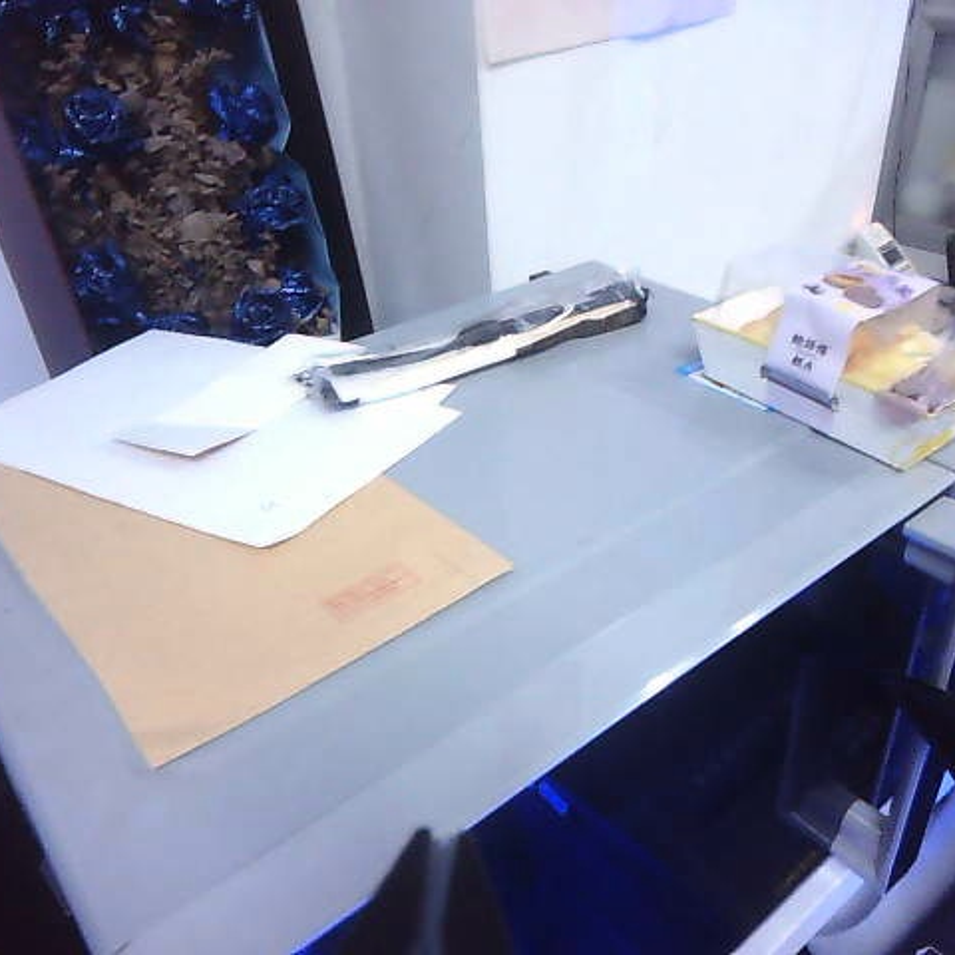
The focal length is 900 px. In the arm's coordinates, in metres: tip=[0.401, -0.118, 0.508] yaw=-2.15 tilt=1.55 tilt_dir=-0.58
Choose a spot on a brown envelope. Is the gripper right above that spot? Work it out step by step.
Brown envelope: pixel (217, 577)
Where the gripper would land: below the image
Offset right in the image ≈ -0.126 m
Offset up in the image ≈ 0.222 m
Image right, in the arm's axes = (cos(yaw), sin(yaw)) = (cos(-2.15), sin(-2.15)) = (-0.547, -0.837)
Image up, in the arm's axes = (-sin(yaw), cos(yaw)) = (0.837, -0.547)
Move = offset right × image right + offset up × image up = -0.126 × (-0.547, -0.837) + 0.222 × (0.837, -0.547) = (0.255, -0.016) m
New position = tip + move = (0.401, -0.118) + (0.255, -0.016) = (0.656, -0.134) m
Length of the move = √(0.255² + (-0.016)²) = 0.256 m
Lined up (within 0.02 m)? 0.256 ≥ 0.02, so no
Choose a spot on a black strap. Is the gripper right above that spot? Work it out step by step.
Black strap: pixel (476, 349)
Where the gripper would land: below the image
Offset right in the image ≈ -0.035 m
Offset up in the image ≈ 0.407 m
Image right, in the arm's axes = (cos(yaw), sin(yaw)) = (cos(-2.15), sin(-2.15)) = (-0.547, -0.837)
Image up, in the arm's axes = (-sin(yaw), cos(yaw)) = (0.837, -0.547)
Move = offset right × image right + offset up × image up = -0.035 × (-0.547, -0.837) + 0.407 × (0.837, -0.547) = (0.360, -0.193) m
New position = tip + move = (0.401, -0.118) + (0.360, -0.193) = (0.761, -0.311) m
Length of the move = √(0.360² + (-0.193)²) = 0.408 m
Lined up (within 0.02 m)? 0.408 ≥ 0.02, so no
